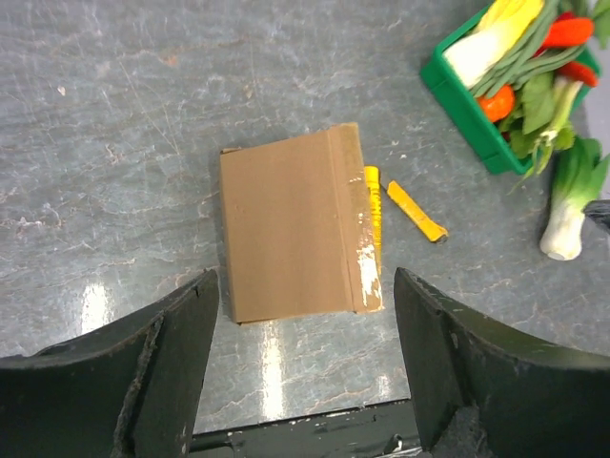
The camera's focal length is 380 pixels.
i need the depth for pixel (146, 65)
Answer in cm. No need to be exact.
45 cm.

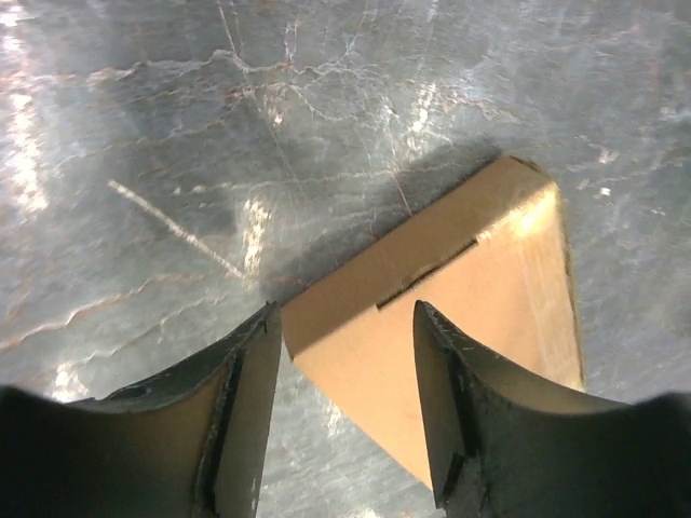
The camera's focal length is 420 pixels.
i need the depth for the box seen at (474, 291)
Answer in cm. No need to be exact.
19 cm.

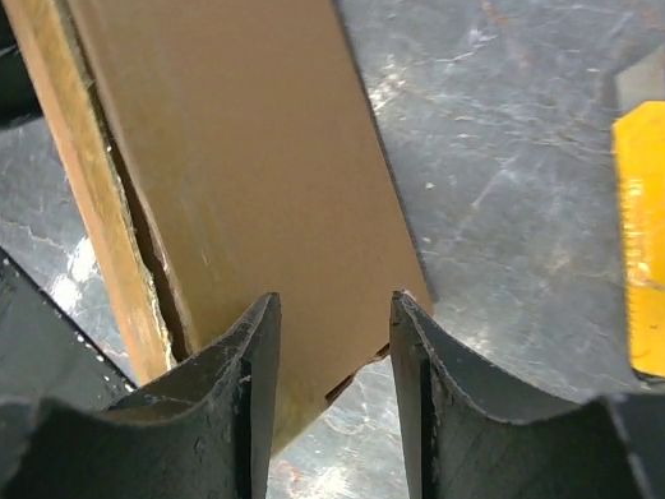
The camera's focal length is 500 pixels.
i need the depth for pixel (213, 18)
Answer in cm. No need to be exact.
17 cm.

